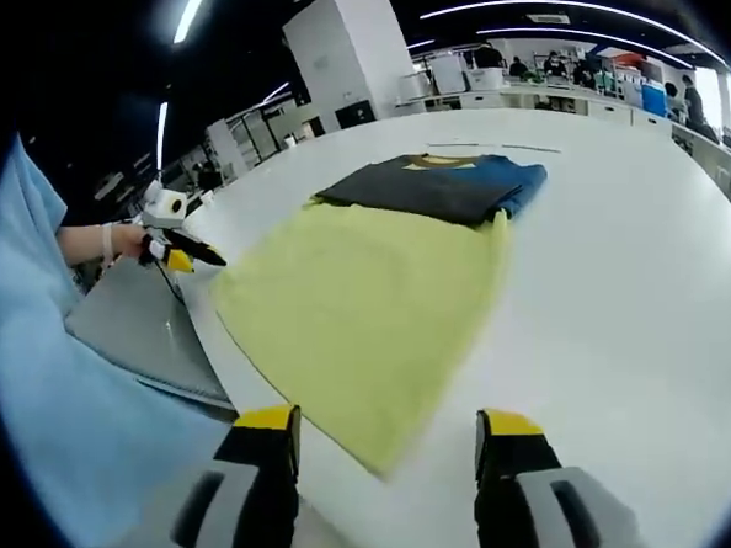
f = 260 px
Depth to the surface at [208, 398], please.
about 7.2 inches
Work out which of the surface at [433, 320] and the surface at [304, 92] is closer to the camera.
the surface at [433, 320]
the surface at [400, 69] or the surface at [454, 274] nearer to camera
the surface at [454, 274]
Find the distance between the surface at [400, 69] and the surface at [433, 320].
about 133.7 inches
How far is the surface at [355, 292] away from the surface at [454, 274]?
about 3.3 inches
